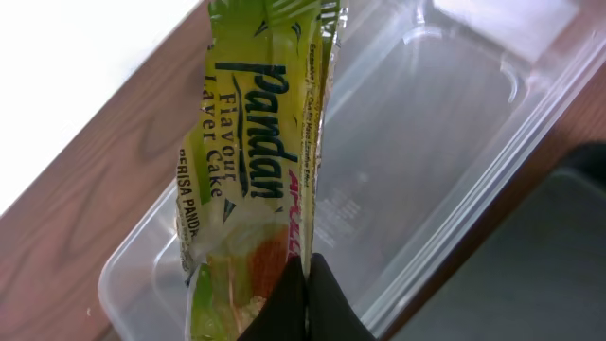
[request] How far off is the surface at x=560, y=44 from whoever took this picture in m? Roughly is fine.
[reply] 0.24
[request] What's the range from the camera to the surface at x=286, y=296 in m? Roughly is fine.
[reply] 0.07
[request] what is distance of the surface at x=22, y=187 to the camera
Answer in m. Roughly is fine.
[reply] 0.34
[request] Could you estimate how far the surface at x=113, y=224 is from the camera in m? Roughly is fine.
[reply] 0.31
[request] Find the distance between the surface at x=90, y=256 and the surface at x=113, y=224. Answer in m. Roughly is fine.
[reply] 0.04
